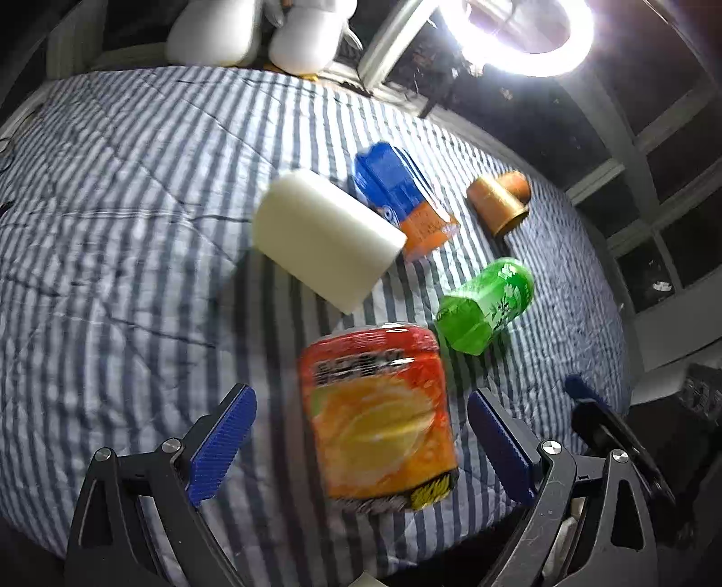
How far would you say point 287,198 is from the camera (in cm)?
16.8

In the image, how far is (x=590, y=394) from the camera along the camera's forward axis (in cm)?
17.1

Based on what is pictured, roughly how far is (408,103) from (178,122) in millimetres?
491

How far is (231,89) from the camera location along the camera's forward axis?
27.5cm

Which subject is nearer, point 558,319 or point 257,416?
point 257,416

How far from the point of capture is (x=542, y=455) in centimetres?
6.7

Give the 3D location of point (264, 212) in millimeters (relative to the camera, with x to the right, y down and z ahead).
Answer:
(-65, -64, 171)

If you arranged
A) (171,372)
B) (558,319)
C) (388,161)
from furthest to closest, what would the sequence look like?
(558,319), (388,161), (171,372)

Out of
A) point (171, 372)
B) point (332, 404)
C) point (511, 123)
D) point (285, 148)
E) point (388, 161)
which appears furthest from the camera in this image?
point (511, 123)

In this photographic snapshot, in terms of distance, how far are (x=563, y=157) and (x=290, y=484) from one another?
3.711ft

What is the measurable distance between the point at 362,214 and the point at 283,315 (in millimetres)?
94

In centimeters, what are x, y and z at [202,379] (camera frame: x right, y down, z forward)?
(-10.7, 4.7, 16.0)

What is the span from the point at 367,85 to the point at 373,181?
40.6 cm

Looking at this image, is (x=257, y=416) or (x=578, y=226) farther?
(x=578, y=226)

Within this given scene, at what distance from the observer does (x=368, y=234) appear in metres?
0.176

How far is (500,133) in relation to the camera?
63.3 centimetres

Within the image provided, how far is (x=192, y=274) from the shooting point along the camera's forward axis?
0.182 metres

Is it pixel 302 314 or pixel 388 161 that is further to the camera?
pixel 388 161

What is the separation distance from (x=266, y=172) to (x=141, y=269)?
0.514 ft

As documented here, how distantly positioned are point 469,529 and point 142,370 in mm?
316

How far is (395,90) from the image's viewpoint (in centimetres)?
48.6

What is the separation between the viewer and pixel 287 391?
183 mm

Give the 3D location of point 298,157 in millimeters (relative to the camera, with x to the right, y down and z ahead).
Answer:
(-71, -170, 275)
